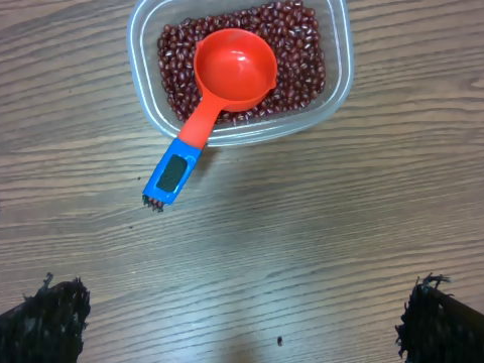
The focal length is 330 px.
**How should I move, left or right, to get my gripper in line with the container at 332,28?**
right

**What distance along the pointing axis separates the jaws from the container? Measure in mm. A rough figure will do. Leave out the unit.**
198

**How far forward, along the gripper's axis, is the scoop at 234,62 from the tips of the jaws? Measure in mm. A rough figure will do. Leave out the unit.**
213

**which way to nudge the arm for the scoop at 234,62, left or right**
left

